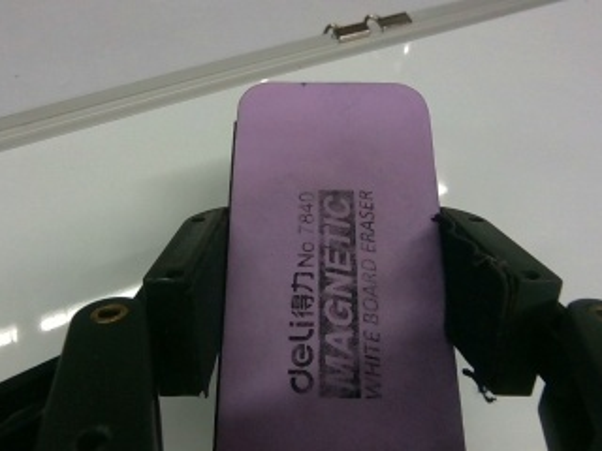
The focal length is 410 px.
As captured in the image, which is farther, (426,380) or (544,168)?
(544,168)

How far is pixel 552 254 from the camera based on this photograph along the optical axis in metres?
0.170

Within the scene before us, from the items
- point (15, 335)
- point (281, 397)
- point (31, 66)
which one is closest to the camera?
point (281, 397)

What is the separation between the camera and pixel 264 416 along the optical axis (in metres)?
0.077

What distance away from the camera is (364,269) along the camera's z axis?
0.086 metres

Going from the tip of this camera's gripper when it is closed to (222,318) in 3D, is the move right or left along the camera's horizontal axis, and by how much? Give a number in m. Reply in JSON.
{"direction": "left", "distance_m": 0.024}

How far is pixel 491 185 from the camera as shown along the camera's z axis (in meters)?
0.183

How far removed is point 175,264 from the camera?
0.071 m

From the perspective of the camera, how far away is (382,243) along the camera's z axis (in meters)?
0.088

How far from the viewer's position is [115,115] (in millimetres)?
184

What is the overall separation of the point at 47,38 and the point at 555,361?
25.6 centimetres

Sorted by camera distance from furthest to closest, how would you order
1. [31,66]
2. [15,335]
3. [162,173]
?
[31,66] > [162,173] > [15,335]

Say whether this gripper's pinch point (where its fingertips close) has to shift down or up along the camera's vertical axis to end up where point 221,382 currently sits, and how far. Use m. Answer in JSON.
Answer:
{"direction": "down", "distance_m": 0.023}

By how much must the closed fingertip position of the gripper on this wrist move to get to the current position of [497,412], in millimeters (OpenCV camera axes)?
(61, 58, 29)

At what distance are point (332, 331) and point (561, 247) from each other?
138mm

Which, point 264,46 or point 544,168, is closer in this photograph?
point 544,168

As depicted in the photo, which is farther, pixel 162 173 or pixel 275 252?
pixel 162 173

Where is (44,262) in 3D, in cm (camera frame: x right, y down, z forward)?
(-9.8, 1.4, 15.3)

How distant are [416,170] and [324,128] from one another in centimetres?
2.4

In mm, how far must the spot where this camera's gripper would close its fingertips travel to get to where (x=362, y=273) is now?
29

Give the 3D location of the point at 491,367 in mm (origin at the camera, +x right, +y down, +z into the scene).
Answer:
(32, 24, 69)

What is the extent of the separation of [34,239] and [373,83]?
14.0 cm

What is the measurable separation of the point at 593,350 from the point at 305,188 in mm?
59

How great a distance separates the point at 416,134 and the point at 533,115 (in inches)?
5.52

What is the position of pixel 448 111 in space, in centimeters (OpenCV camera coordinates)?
(7.2, -5.5, 19.9)

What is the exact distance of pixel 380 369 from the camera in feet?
0.261

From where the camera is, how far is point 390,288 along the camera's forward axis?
0.279ft
